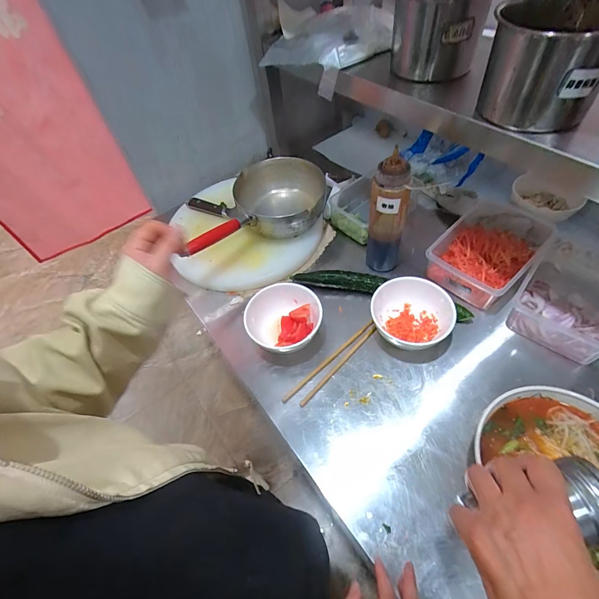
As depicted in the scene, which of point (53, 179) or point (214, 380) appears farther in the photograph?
point (214, 380)

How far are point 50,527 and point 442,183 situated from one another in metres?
0.92

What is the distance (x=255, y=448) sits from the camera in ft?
4.33

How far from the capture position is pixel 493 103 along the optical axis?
0.47m

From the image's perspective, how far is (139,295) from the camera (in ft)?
1.21

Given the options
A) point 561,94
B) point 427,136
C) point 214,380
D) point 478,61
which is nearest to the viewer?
point 561,94

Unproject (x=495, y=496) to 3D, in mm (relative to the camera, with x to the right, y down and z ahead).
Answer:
(163, 163, 281)

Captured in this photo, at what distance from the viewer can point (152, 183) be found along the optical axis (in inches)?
44.52

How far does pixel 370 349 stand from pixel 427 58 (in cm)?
50.3

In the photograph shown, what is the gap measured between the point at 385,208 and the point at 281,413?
1.273 feet

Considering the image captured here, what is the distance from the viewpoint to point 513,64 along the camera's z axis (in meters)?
0.43

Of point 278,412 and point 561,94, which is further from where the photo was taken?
point 278,412

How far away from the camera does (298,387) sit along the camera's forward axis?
58.1 centimetres

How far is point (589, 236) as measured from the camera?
720 mm

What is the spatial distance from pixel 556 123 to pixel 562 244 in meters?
0.37

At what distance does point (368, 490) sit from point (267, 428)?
904mm

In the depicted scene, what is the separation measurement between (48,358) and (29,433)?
15.7 centimetres

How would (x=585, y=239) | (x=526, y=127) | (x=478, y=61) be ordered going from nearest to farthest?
(x=526, y=127)
(x=478, y=61)
(x=585, y=239)

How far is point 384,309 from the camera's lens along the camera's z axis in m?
0.64

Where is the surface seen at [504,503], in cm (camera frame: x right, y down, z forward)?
(16.4, 16.3, 27.1)

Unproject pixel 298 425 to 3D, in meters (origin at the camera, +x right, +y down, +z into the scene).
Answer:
(-0.002, 0.204, 0.548)

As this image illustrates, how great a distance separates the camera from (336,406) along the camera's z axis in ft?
1.83

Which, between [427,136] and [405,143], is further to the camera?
[405,143]
